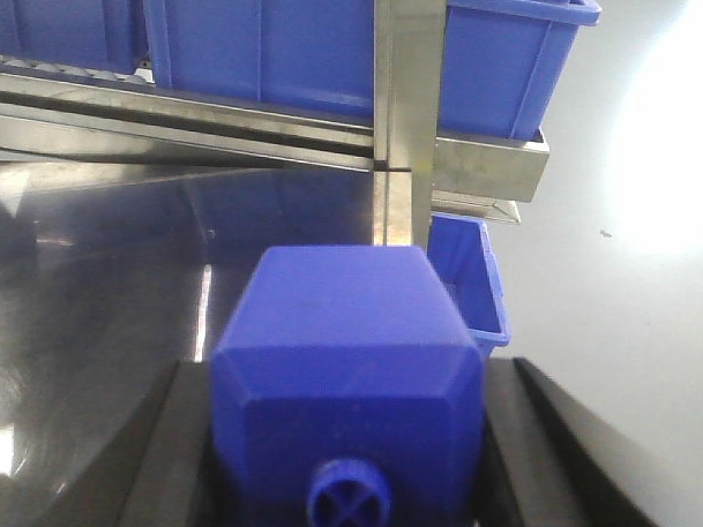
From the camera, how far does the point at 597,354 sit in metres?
1.516

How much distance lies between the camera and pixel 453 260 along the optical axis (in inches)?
52.99

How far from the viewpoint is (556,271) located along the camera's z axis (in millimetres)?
1779

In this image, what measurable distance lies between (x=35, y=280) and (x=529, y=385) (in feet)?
1.539

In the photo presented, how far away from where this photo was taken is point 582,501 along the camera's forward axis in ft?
0.243

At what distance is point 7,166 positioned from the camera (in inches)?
24.41

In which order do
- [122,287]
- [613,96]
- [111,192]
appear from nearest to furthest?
[122,287] → [111,192] → [613,96]

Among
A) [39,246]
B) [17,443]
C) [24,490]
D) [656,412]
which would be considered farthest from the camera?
[656,412]

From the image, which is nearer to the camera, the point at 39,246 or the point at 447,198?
the point at 39,246

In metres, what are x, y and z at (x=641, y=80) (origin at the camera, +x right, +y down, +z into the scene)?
(1.502, -0.955, 2.977)

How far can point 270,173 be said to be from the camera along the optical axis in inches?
24.13

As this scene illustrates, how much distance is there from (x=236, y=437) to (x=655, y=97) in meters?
3.230

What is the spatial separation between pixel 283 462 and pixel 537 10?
0.594m

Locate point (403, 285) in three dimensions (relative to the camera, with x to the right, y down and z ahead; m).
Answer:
(0.009, 0.004, 0.096)

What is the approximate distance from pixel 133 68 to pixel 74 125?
128 millimetres

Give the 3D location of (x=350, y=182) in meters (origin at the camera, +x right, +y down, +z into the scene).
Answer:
(-0.001, -0.085, 0.595)

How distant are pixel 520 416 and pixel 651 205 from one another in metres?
2.262

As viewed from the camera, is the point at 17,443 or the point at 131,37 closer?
the point at 17,443

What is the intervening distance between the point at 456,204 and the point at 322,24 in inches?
10.63

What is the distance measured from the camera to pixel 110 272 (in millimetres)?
478

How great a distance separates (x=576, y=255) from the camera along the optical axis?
6.049 ft

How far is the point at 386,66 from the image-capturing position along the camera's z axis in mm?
572

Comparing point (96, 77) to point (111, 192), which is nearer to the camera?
point (111, 192)
